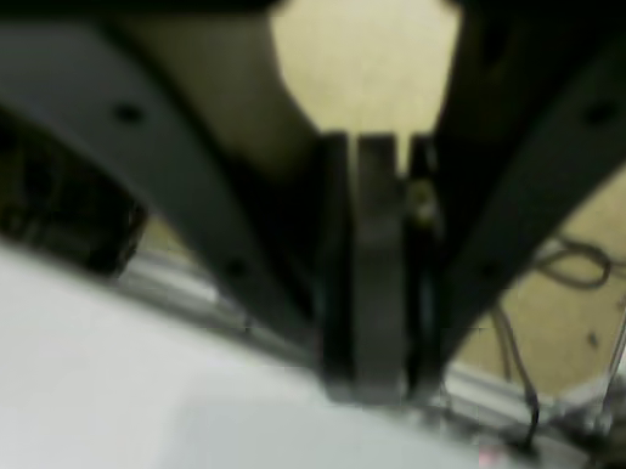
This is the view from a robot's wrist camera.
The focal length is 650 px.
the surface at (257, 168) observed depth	72 mm
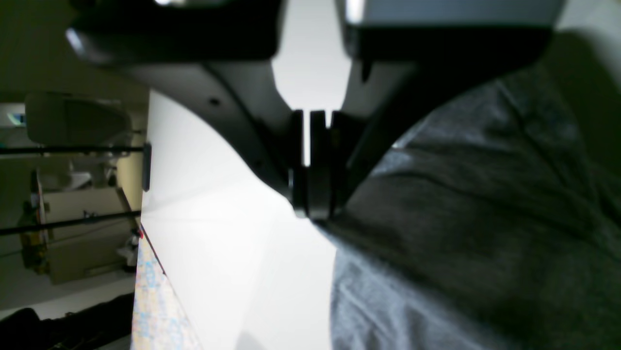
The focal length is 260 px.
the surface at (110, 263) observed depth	3605 mm
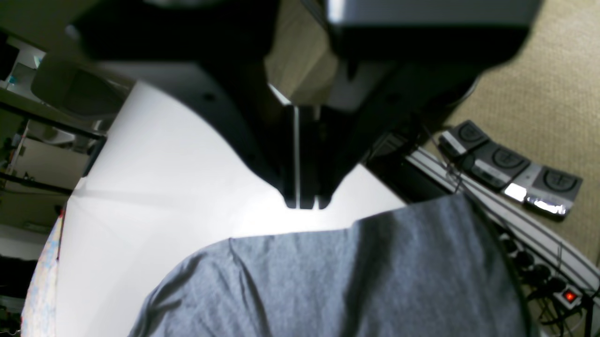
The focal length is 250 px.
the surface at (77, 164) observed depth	3548 mm
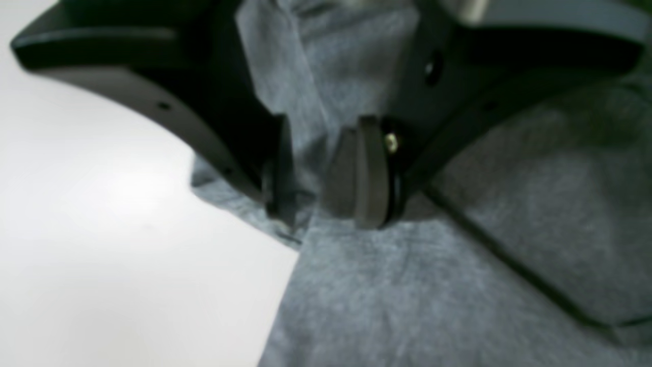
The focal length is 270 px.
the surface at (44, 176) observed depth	163 mm
